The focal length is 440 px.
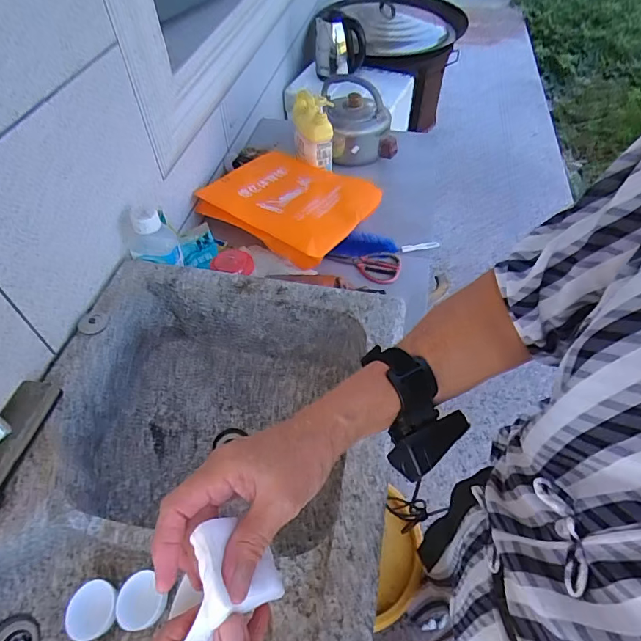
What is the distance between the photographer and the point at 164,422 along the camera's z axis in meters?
0.841

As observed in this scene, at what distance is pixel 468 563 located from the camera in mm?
407

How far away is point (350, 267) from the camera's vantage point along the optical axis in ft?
3.360

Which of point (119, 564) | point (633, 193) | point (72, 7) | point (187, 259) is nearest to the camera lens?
point (633, 193)

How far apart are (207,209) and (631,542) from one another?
1.041 metres

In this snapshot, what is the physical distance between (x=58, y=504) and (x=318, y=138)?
3.177 feet

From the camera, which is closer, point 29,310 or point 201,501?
point 201,501

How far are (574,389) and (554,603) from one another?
0.381 feet

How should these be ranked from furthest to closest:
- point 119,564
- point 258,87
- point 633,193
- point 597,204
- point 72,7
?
point 258,87 > point 72,7 > point 119,564 > point 597,204 > point 633,193

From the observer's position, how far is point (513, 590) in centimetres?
32.1

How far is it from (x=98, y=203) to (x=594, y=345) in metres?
0.774

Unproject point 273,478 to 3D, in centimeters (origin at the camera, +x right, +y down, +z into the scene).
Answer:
(-3.0, 10.3, 28.4)

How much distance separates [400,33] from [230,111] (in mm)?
927

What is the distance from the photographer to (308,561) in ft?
1.735

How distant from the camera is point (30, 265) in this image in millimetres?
628

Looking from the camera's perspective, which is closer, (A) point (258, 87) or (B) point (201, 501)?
(B) point (201, 501)

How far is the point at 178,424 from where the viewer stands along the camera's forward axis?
2.753 ft

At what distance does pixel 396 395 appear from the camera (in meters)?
0.339

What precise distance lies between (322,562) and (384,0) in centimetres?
190.0

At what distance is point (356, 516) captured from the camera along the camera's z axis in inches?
21.65

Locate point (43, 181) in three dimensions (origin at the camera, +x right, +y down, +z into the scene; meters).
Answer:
(-0.401, -0.202, 0.635)

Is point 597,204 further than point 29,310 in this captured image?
No

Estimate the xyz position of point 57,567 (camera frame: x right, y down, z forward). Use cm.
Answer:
(-35.5, 33.3, 59.1)
